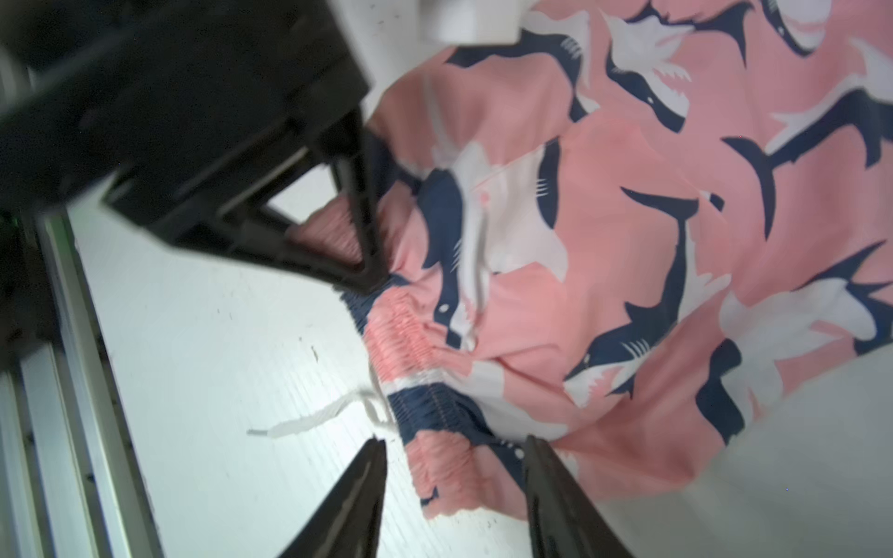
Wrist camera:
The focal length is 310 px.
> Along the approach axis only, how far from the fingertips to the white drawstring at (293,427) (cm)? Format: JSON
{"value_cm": 6.4}
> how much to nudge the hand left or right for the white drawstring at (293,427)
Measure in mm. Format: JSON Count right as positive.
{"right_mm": -90}
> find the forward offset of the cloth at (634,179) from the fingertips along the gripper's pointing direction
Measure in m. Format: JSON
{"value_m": 0.097}
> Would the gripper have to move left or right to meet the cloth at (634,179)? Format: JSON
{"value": "right"}
